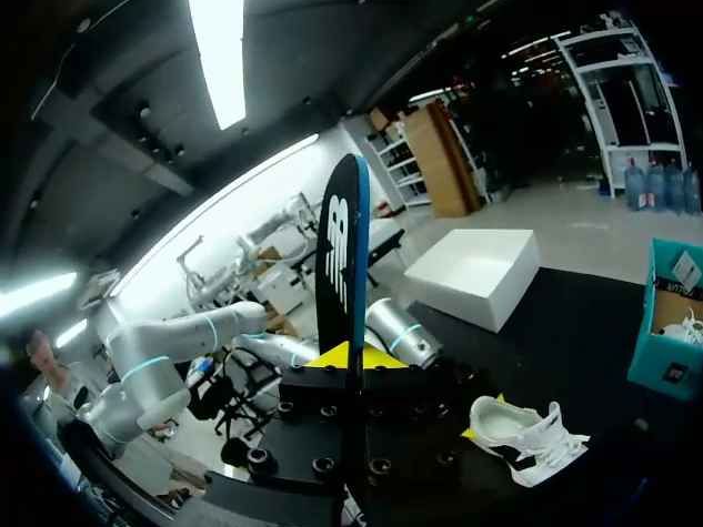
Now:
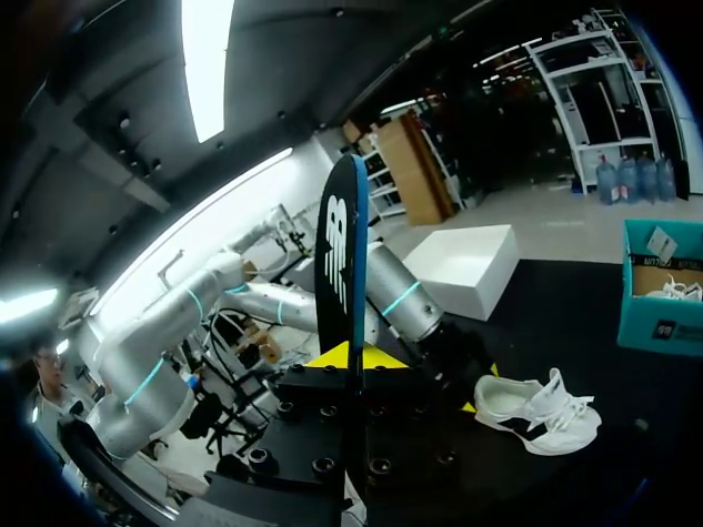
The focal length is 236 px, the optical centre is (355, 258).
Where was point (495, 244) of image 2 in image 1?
[515, 251]
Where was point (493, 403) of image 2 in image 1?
[488, 423]
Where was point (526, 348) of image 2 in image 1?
[533, 370]
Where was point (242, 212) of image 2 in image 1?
[266, 197]
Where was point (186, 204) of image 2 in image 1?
[209, 189]
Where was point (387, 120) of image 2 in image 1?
[414, 108]
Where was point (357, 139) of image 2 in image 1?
[384, 126]
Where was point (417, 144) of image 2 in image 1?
[444, 134]
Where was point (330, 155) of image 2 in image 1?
[357, 142]
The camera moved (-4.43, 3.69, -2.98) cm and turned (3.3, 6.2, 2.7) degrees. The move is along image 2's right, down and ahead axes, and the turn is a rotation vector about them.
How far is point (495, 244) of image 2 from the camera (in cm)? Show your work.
Same point in image 1: (515, 251)
Lens distortion: too large to triangulate
Depth ~ 62.5 cm
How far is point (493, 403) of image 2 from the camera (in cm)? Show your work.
Same point in image 1: (488, 423)
Lens distortion: too large to triangulate
Depth ~ 34.1 cm
